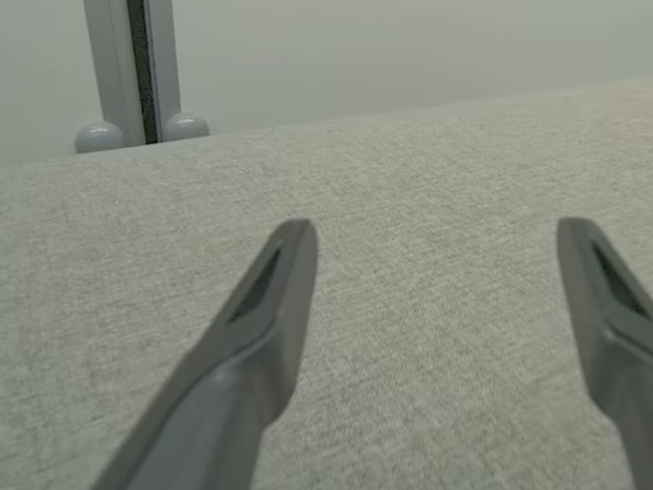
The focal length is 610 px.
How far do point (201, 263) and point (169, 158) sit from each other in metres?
0.08

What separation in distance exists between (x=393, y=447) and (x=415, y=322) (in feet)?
0.14

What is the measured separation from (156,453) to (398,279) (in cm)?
13.0

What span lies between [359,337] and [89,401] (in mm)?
66

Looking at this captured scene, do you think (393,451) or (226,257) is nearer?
(393,451)

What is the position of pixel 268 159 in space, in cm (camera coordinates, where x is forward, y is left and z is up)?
(27.0, 2.4, 3.7)

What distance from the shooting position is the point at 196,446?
0.235ft

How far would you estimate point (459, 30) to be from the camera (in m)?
0.64

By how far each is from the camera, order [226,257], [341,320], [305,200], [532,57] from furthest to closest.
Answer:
[532,57] > [305,200] > [226,257] > [341,320]

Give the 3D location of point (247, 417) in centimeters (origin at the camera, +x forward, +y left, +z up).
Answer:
(8.1, 0.9, -2.2)

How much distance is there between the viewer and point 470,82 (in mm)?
682

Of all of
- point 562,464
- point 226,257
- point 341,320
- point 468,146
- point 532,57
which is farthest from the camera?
point 532,57

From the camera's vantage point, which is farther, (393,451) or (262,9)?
(262,9)

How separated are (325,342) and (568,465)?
0.228ft

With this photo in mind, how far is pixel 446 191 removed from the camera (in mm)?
246

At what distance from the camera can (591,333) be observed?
7.9cm

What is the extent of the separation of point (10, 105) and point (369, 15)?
0.32 meters

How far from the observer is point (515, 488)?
0.13 m

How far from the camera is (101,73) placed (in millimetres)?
537

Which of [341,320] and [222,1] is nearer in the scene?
[341,320]

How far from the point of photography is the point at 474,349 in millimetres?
167

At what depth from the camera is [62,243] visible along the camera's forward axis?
21.1 cm

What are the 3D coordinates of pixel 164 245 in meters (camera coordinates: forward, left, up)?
(0.209, 0.051, 0.000)
